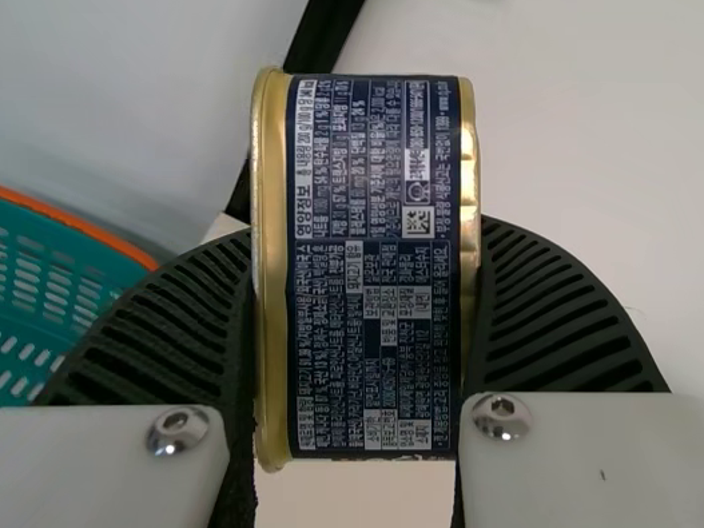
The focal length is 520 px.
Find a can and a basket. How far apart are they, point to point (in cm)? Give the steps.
Can: pixel (365, 162), depth ≈ 10.4 cm
Basket: pixel (56, 269), depth ≈ 57.2 cm
Gap across the image ≈ 39.1 cm
Depth gap = 57.2 - 10.4 = 46.8 cm
Total distance = √(gap across the image² + depth gap²) = √(39.1² + 46.8²) = 61.0 cm
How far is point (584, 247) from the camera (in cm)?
63.7
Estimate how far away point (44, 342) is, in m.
0.613
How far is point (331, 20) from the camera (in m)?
0.425
